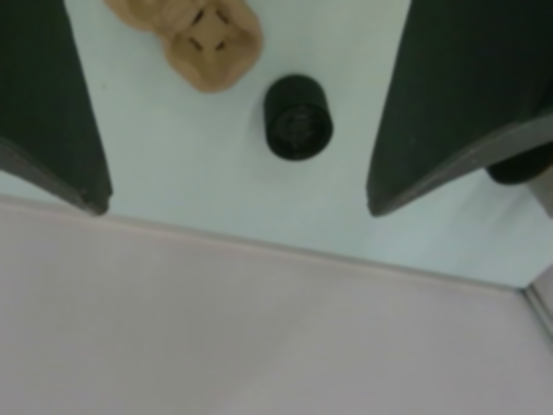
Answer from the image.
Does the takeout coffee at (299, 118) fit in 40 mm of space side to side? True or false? False.
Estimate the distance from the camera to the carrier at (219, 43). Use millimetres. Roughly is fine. About 556 mm.
